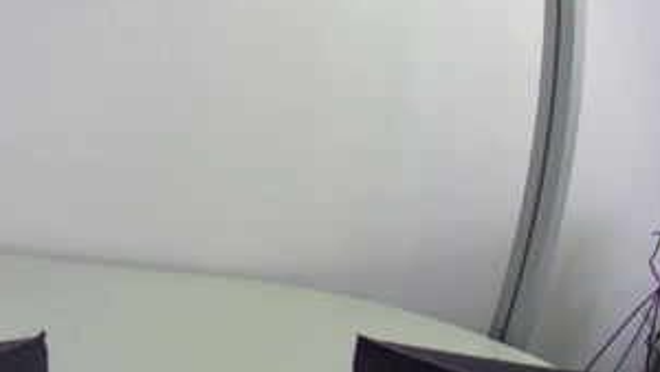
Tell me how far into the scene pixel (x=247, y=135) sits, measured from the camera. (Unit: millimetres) 788mm
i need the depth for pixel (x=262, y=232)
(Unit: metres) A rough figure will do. 0.82m
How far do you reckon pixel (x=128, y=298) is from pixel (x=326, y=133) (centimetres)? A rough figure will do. 41cm
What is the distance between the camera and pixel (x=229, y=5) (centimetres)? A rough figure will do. 75cm
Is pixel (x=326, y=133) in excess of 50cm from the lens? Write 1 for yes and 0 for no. 1
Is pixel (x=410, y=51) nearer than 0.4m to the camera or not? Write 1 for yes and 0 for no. 0
